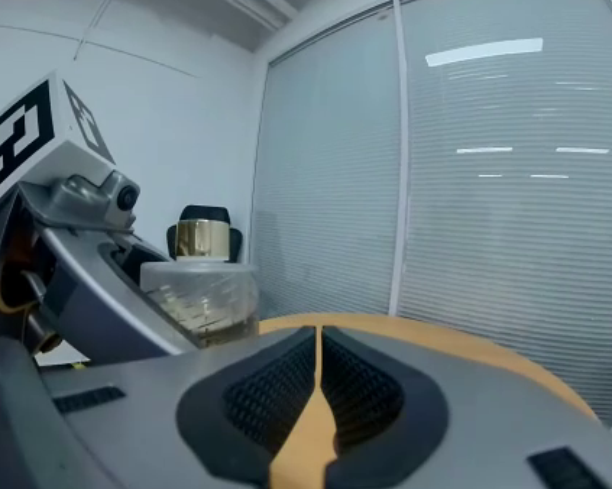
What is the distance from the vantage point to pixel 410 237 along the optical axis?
2.742 feet

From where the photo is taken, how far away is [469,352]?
0.558 metres

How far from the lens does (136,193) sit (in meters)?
0.128

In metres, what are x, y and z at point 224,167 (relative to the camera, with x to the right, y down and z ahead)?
(-0.635, -0.589, 1.578)

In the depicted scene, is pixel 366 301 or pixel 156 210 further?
pixel 156 210

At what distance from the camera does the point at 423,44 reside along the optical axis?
2.236 ft

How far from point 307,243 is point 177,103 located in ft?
4.406

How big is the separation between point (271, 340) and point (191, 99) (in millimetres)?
1820

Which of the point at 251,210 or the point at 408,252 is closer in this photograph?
the point at 408,252

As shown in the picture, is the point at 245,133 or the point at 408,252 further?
the point at 245,133

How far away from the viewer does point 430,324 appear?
77.6cm

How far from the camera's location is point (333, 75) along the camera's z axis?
1.024 metres

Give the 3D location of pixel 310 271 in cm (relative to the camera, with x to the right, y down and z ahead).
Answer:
(2.3, 14.8, 120.6)

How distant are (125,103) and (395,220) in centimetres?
174.2

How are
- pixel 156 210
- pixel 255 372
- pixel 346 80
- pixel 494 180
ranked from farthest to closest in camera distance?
pixel 156 210 > pixel 346 80 > pixel 494 180 > pixel 255 372

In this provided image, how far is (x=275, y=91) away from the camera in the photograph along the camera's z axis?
1365mm

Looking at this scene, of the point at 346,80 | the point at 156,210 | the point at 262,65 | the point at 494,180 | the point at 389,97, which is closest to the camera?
the point at 494,180

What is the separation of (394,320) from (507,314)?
42.4 centimetres

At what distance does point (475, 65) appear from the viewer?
0.561 m

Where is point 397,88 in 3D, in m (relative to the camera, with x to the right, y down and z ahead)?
(0.416, -0.705, 0.801)

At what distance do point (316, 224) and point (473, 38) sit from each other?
1.177 m

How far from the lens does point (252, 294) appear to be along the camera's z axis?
11.4cm

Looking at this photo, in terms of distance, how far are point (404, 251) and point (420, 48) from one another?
94.5cm
